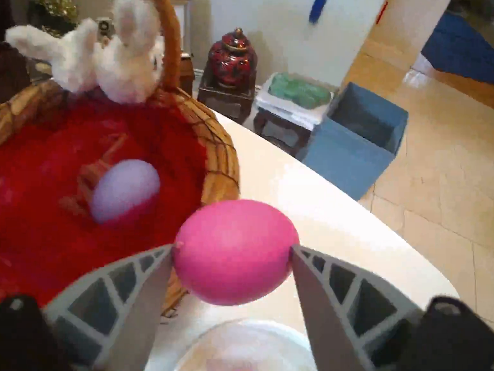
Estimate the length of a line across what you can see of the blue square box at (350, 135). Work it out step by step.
Real size: about 32.3 cm
Edge pixels: (324, 118), (391, 162)
Apparent size = sqrt((391 - 324)^2 + (162 - 118)^2) = 80 px
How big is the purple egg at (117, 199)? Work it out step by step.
Real size: about 5.2 cm
Edge pixels: (97, 221), (150, 164)
Apparent size = sqrt((150 - 97)^2 + (221 - 164)^2) = 78 px
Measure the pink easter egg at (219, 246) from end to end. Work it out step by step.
Real size: about 4.6 cm
Edge pixels: (178, 233), (289, 270)
Apparent size = sqrt((289 - 178)^2 + (270 - 233)^2) = 117 px
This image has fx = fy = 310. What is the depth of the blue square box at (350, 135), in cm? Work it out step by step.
Depth = focal length * real size / apparent size = 310 * 32.3 / 80 = 125.2 cm
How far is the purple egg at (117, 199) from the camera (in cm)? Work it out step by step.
Depth = focal length * real size / apparent size = 310 * 5.2 / 78 = 20.7 cm
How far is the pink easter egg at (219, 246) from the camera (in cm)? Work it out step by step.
Depth = focal length * real size / apparent size = 310 * 4.6 / 117 = 12.2 cm
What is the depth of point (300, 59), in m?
1.459
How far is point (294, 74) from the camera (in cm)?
150.7
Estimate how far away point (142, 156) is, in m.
0.277
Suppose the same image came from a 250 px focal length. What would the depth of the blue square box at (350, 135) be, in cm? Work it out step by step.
Depth = focal length * real size / apparent size = 250 * 32.3 / 80 = 100.9 cm
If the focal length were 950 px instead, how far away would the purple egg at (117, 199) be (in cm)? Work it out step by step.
Depth = focal length * real size / apparent size = 950 * 5.2 / 78 = 63.3 cm
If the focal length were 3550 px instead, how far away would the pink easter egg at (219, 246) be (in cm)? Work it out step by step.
Depth = focal length * real size / apparent size = 3550 * 4.6 / 117 = 139.6 cm
